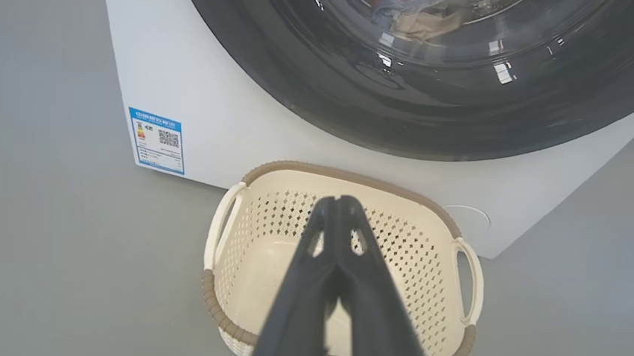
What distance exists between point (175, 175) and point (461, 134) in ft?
1.280

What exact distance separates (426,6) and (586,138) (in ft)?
0.751

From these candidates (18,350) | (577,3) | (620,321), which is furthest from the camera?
(620,321)

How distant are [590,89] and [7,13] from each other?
0.886m

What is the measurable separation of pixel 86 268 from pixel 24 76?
0.364 meters

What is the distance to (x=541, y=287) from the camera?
566 mm

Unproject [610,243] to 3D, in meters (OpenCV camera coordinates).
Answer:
(0.572, 0.132, 0.667)

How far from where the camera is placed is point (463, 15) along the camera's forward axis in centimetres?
35.3

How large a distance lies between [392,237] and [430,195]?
0.084 m

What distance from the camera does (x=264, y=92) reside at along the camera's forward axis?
39.4cm

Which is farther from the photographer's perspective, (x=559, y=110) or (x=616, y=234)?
(x=616, y=234)

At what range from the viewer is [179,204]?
1.757 ft

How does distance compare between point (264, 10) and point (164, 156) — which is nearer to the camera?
point (264, 10)

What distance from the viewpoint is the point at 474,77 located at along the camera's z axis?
0.323 m

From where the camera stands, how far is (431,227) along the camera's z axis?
1.553 ft

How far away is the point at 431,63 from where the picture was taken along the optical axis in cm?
33.9

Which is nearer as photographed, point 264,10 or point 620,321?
point 264,10

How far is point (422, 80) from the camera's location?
0.331 meters

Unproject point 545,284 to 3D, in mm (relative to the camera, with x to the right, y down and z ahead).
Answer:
(370, 173, 572)

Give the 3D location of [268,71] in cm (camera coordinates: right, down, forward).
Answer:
(-4.5, -9.9, 33.7)

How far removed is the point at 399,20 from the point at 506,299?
1.436ft

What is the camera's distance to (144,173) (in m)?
0.553

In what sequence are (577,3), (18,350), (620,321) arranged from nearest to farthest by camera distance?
(577,3) < (18,350) < (620,321)
